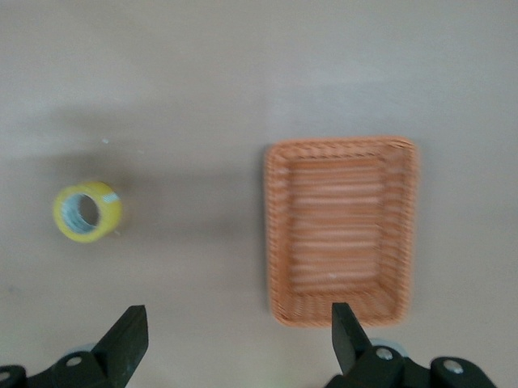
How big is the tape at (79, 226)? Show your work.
Physical size ≈ 10.8 cm
Opposite edges: (80, 184), (95, 240)
Size in pixels = √((95 - 80)² + (240 - 184)²) = 58 px
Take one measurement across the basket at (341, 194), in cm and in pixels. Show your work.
Physical size ≈ 24.4 cm
Opposite edges: (267, 231), (413, 231)
Size in pixels = 413 - 267 = 146 px
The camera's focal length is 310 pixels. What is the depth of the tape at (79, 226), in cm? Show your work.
Depth = focal length × physical size / size in pixels = 310 × 10.8 / 58 = 57.7 cm
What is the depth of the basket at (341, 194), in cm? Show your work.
Depth = focal length × physical size / size in pixels = 310 × 24.4 / 146 = 51.8 cm
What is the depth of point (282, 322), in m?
0.58
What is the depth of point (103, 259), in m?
0.64
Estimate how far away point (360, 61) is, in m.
0.53
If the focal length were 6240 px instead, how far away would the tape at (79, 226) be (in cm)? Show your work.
Depth = focal length × physical size / size in pixels = 6240 × 10.8 / 58 = 1161.9 cm
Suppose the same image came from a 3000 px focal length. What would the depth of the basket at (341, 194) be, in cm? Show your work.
Depth = focal length × physical size / size in pixels = 3000 × 24.4 / 146 = 501.4 cm
